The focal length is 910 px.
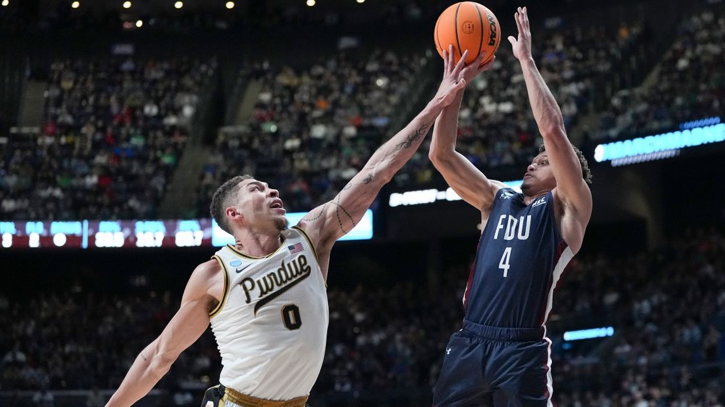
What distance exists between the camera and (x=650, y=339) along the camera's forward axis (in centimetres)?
1648

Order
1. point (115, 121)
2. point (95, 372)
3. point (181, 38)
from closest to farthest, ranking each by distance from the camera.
point (95, 372) → point (115, 121) → point (181, 38)

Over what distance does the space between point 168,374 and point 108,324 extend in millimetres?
2706

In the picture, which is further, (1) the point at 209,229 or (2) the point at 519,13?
(1) the point at 209,229

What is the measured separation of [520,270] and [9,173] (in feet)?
60.2

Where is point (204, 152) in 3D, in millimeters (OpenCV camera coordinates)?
(-4137, -1345, 23781)

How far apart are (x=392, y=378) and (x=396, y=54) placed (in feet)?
38.5

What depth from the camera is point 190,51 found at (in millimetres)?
27656

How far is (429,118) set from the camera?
4785 millimetres

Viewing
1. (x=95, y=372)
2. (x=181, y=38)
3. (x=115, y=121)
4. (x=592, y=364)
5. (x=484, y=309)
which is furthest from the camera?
(x=181, y=38)

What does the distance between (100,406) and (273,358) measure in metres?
14.2

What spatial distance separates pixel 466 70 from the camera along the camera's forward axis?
5090 millimetres

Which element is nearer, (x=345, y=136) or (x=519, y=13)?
(x=519, y=13)

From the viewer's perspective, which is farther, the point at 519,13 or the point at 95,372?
the point at 95,372

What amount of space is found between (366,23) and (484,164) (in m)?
9.60

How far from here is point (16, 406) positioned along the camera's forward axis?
1736 cm

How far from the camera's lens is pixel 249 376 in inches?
167

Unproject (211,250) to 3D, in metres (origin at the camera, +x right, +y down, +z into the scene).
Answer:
(-3.70, 1.15, 22.31)

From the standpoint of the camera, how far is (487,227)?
5.03 meters

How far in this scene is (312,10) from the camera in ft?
94.5

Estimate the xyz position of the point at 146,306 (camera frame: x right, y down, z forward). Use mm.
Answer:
(-5175, 2482, 21734)

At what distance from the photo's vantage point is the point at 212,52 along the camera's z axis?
27.6 metres

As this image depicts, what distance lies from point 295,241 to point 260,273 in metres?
0.27
